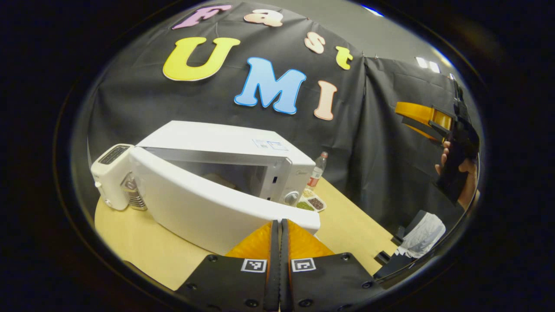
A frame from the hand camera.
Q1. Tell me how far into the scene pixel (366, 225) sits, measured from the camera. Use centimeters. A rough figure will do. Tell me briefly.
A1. Relative to the camera, pixel (366, 225) sits at a depth of 50 cm.

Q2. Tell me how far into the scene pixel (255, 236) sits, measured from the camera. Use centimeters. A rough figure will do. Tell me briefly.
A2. Relative to the camera, pixel (255, 236) sits at a depth of 10 cm.

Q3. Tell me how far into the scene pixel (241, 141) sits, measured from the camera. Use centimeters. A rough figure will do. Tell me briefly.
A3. Relative to the camera, pixel (241, 141) sits at a depth of 37 cm.

